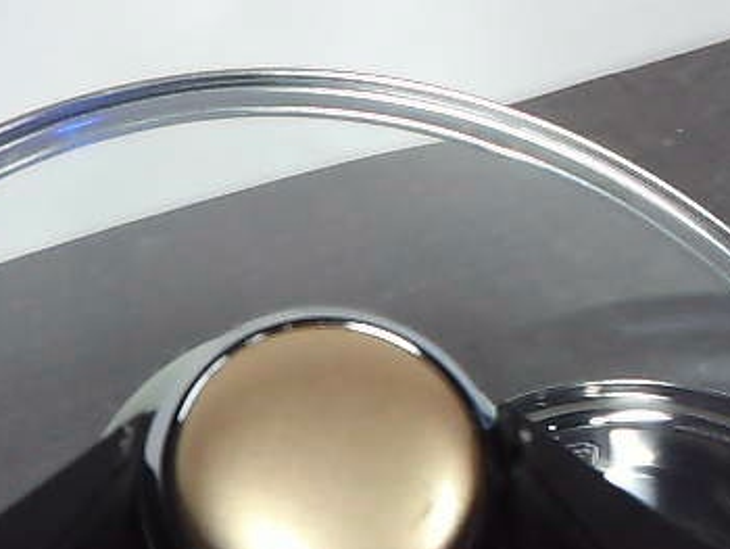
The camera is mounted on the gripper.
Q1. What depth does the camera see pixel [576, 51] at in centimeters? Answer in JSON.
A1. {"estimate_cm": 87.4}

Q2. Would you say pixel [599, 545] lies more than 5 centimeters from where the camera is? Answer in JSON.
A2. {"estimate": true}

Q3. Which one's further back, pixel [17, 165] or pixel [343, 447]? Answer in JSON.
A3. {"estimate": "pixel [17, 165]"}

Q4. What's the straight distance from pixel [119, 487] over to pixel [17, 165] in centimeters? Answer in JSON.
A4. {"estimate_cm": 10.0}

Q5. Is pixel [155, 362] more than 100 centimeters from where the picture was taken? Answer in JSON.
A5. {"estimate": false}

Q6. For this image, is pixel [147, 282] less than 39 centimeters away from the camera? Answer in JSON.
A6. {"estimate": false}

